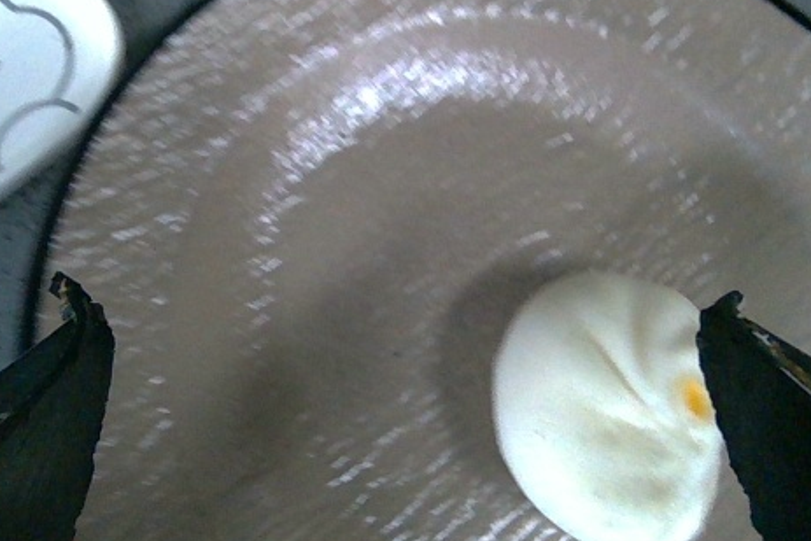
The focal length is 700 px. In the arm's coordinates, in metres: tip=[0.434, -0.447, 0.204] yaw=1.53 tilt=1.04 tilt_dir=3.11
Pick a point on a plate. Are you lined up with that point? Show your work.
Plate: pixel (430, 116)
Going straight down, the gripper lands at: (371, 431)
Error right in the image ≈ 0.016 m
Error up in the image ≈ 0.082 m
Image right, in the arm's axes = (cos(yaw), sin(yaw)) = (cos(1.53), sin(1.53)) = (0.041, 0.999)
Image up, in the arm's axes = (-sin(yaw), cos(yaw)) = (-0.999, 0.041)
Move = error right × image right + error up × image up = 0.016 × (0.041, 0.999) + 0.082 × (-0.999, 0.041) = (-0.081, 0.019) m
Goal = tip + move = (0.434, -0.447) + (-0.081, 0.019) = (0.353, -0.428) m
Length of the move = √((-0.081)² + 0.019²) = 0.083 m
Lined up (within 0.02 m)? 0.083 ≥ 0.02, so no
